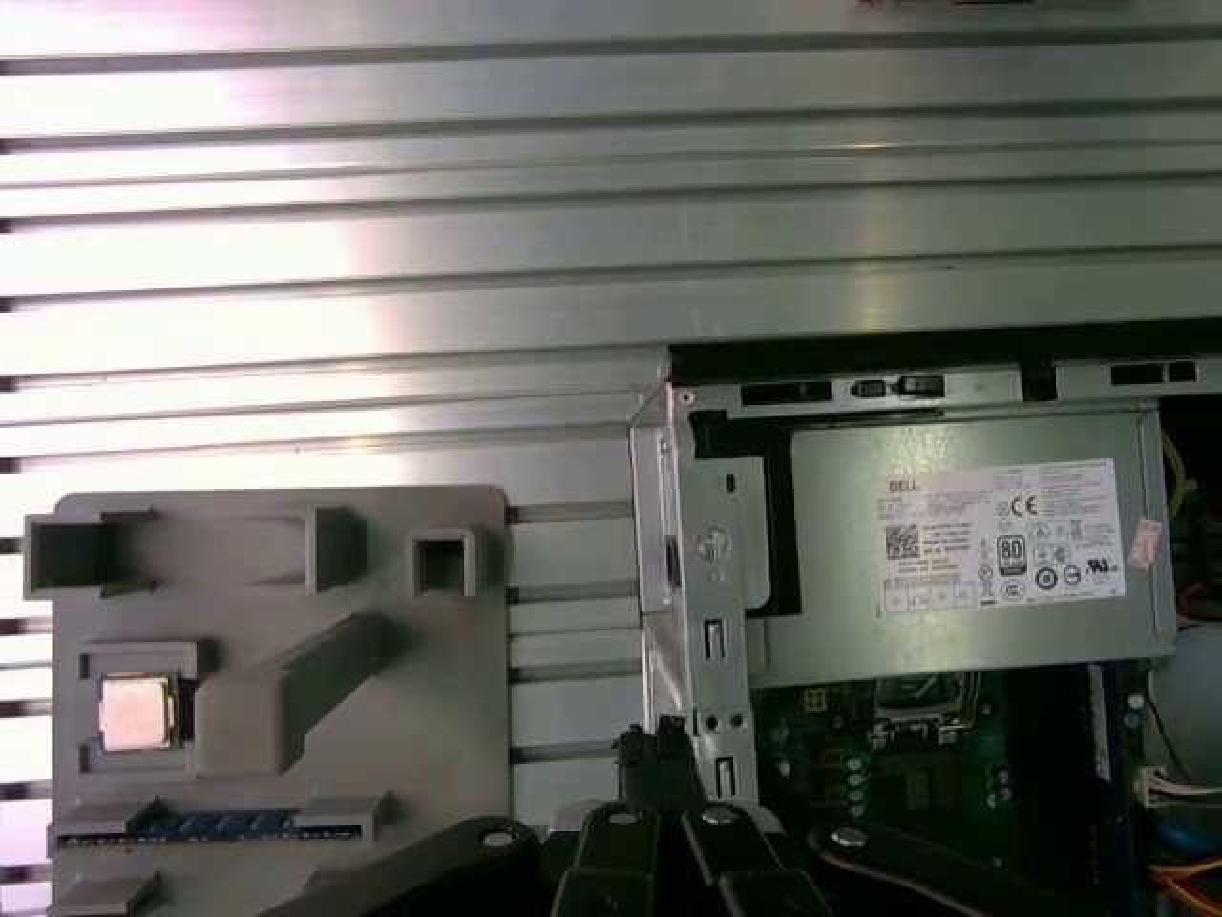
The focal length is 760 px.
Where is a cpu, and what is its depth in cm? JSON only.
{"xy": [140, 711], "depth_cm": 34.8}
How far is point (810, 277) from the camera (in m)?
0.390
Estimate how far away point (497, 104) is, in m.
0.386
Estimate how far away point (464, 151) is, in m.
0.384
